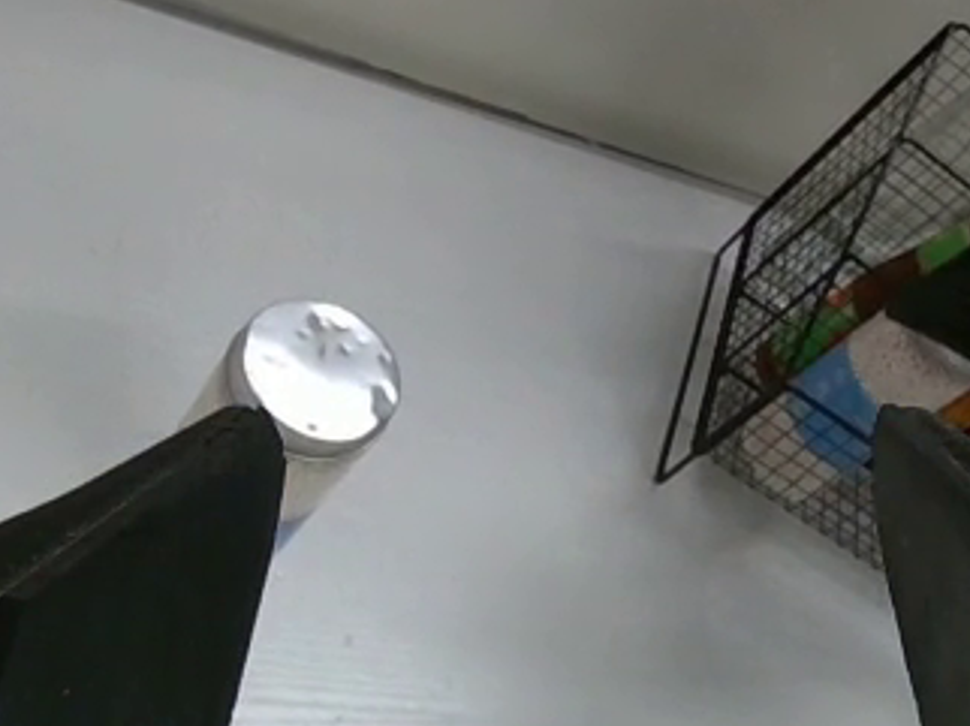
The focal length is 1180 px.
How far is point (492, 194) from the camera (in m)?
0.722
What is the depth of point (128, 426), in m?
0.496
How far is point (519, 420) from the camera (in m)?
0.628
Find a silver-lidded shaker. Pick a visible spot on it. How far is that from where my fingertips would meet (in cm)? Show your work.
Where the fingertips would meet: pixel (572, 429), depth ≈ 14.9 cm
Silver-lidded shaker: pixel (314, 366), depth ≈ 38.4 cm
Ahead = object depth − fingertip depth = 38.4 − 14.9 = 23.5 cm
Right of the fingertips ≈ -9.3 cm
Down from the fingertips ≈ 0.5 cm
Total distance = √(ahead² + right² + down²) = √(23.5² + (-9.3)² + 0.5²) = 25.3 cm
